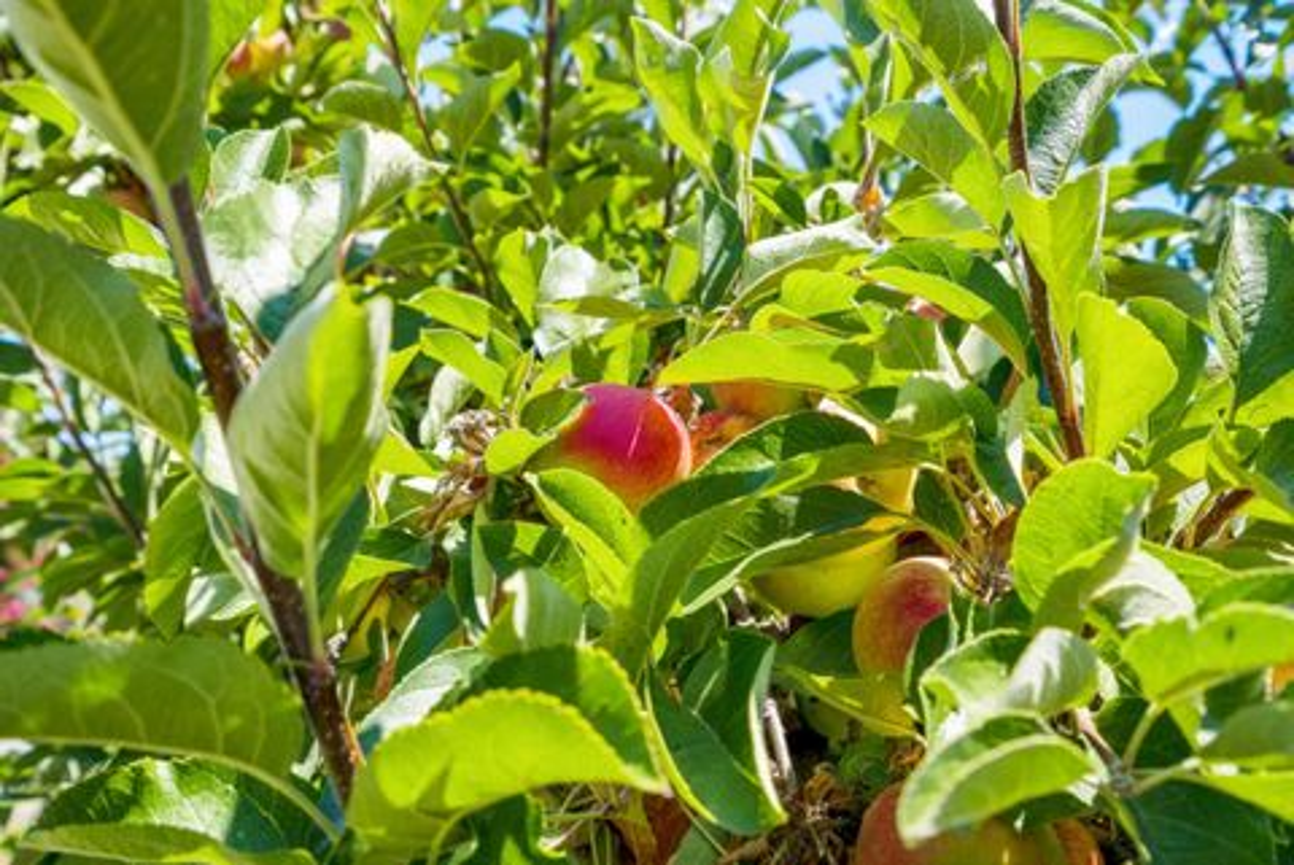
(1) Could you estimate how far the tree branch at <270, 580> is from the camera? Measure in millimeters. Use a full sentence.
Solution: Looking through the camera, the tree branch at <270, 580> is about 708 millimeters away.
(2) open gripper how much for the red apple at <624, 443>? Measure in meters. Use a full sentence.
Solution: For the red apple at <624, 443>, the width is 0.057 meters.
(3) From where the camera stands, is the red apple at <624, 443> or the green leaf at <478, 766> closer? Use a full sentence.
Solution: Comparing how far the red apple at <624, 443> and the green leaf at <478, 766> are from the camera, the nearer is the green leaf.
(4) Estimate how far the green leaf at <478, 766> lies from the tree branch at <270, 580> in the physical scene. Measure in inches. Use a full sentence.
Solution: The straight-line distance between the tree branch at <270, 580> and the green leaf at <478, 766> is 3.5 inches.
